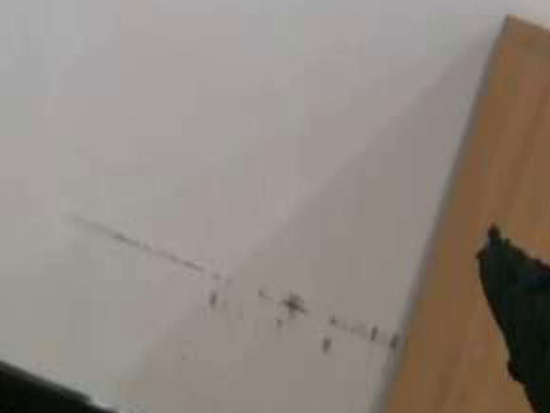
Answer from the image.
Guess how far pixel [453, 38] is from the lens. Its depth is about 54.8 cm.
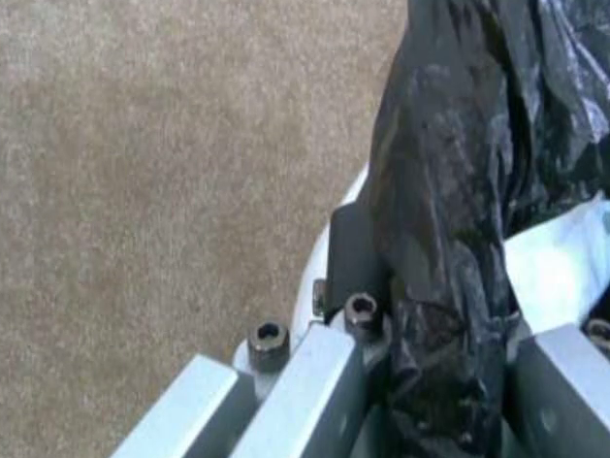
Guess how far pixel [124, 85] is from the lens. Its depth is about 42.1 cm.
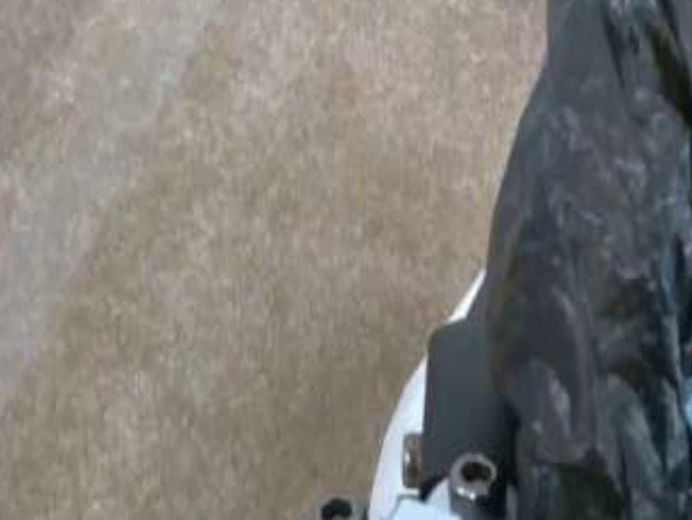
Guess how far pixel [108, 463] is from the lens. Its depth is about 39.1 cm.
